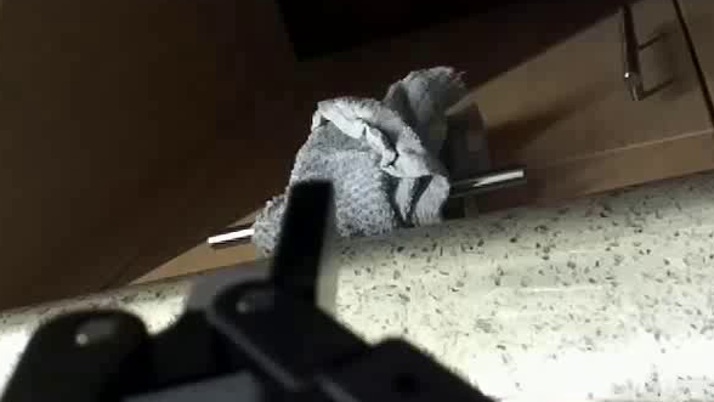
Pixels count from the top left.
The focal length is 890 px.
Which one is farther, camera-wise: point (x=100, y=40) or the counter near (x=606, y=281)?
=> point (x=100, y=40)
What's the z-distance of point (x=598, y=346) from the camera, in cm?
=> ~42.9 cm
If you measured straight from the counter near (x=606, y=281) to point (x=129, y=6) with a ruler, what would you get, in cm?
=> ~60.7 cm
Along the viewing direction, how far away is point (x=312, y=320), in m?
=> ~0.114 m
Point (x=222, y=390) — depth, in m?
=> ~0.117 m
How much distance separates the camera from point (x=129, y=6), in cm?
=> ~86.6 cm
